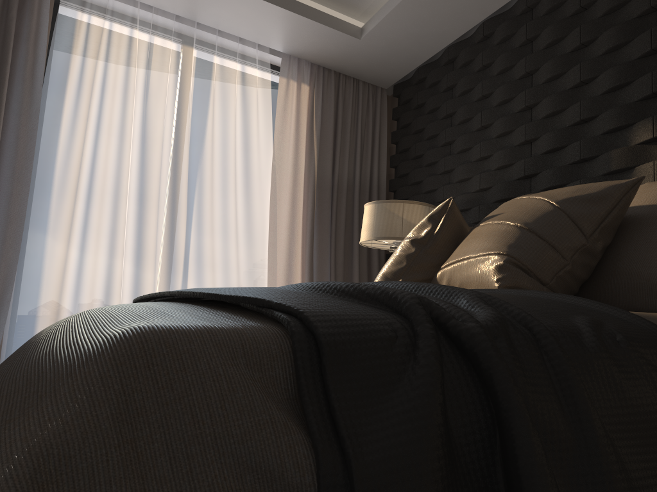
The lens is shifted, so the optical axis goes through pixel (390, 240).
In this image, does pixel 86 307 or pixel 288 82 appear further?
pixel 288 82

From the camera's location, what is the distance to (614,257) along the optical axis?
1622mm

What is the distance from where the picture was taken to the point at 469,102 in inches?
146

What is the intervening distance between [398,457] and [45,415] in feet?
0.91

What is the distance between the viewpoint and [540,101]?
307 cm

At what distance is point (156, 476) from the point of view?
433 millimetres

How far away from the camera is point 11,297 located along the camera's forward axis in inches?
117

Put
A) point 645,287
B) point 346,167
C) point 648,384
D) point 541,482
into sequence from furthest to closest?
1. point 346,167
2. point 645,287
3. point 648,384
4. point 541,482

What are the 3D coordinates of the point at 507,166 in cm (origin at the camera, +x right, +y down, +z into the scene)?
(68, -43, 329)

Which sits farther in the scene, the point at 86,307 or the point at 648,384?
the point at 86,307

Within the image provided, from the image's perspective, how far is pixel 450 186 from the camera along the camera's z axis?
12.3ft

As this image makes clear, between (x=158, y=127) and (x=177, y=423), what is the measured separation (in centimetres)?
347

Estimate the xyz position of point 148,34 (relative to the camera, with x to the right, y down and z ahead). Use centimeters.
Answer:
(-156, -133, 365)

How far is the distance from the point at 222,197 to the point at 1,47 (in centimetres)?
145

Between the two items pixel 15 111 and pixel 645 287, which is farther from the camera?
pixel 15 111

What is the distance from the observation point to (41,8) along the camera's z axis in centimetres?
324

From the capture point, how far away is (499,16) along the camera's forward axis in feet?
11.5

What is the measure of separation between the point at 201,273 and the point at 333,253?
3.19 feet

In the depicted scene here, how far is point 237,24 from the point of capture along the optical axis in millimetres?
3792

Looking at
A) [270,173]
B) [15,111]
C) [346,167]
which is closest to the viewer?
[15,111]

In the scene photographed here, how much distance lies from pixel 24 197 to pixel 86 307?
2.27ft

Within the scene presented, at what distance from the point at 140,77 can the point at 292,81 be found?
1.05 metres

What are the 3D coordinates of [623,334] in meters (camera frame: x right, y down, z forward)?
(0.31, 0.13, 0.75)
